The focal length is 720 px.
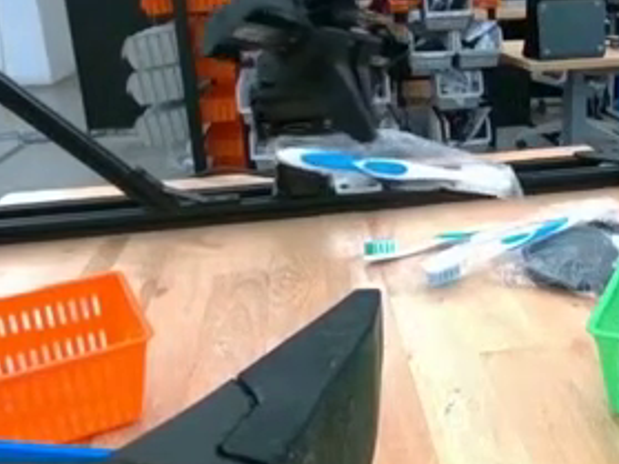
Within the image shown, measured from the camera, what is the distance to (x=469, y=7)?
7.653ft

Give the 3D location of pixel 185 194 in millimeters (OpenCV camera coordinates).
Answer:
(-124, -40, 773)

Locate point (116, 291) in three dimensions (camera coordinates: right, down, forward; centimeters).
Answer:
(-12.4, 3.9, 50.4)

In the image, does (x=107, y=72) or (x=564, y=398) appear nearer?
(x=564, y=398)

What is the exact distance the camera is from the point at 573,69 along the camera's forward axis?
7.381 feet

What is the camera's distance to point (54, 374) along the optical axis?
0.408m

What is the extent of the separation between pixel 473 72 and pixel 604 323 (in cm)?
222.1

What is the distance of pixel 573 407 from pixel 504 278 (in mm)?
183

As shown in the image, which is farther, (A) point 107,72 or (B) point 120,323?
(A) point 107,72

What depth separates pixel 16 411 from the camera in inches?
16.06

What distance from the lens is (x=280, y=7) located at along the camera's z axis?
439mm

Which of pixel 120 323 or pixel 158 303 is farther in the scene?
pixel 158 303

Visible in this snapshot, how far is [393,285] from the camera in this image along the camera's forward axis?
580 millimetres

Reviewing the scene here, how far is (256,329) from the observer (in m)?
0.538

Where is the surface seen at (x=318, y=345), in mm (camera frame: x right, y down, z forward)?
(1, 13, 87)

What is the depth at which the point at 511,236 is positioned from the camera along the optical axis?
63.5cm

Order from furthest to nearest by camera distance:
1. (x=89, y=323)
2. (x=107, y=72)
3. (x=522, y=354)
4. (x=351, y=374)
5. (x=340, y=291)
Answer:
1. (x=107, y=72)
2. (x=340, y=291)
3. (x=89, y=323)
4. (x=522, y=354)
5. (x=351, y=374)

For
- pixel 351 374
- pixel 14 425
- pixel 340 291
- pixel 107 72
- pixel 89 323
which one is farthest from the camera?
pixel 107 72

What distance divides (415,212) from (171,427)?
2.223ft

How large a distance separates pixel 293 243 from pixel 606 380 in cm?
36.1

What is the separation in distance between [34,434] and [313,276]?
0.835 ft

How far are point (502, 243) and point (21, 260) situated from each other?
1.448 ft

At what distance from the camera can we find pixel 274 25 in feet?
1.480
